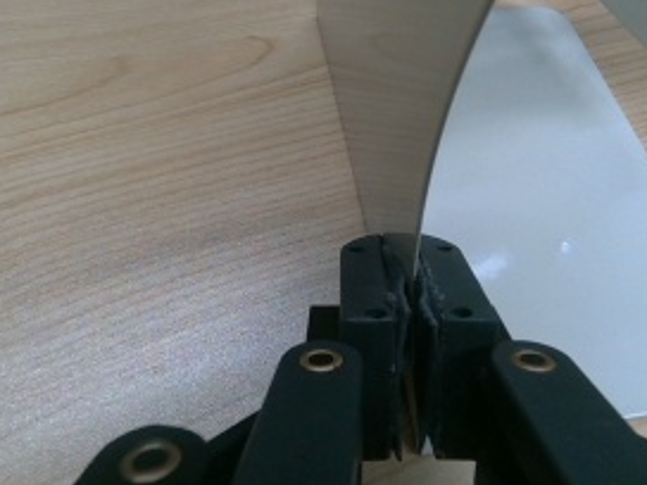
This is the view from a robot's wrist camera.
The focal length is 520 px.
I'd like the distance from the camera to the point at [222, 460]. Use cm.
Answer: 6.0 centimeters.
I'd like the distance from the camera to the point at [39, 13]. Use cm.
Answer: 15.9 centimeters.
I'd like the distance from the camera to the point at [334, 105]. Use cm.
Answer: 14.7 centimeters.
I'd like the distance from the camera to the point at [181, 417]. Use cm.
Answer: 9.9 centimeters.
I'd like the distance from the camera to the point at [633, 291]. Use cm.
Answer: 12.1 centimeters.
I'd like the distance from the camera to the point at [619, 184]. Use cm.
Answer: 13.8 centimeters.
